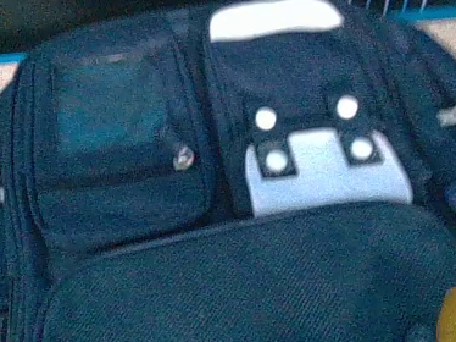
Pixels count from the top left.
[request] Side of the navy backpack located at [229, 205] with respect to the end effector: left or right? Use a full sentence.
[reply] Relative to the gripper, the navy backpack is on the right.
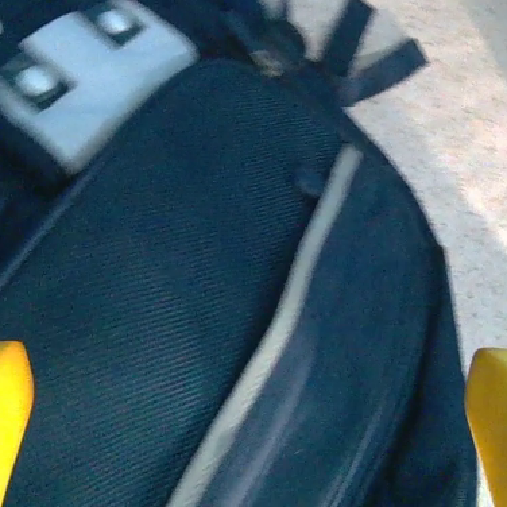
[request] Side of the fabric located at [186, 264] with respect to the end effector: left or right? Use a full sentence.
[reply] Relative to the gripper, the fabric is on the left.
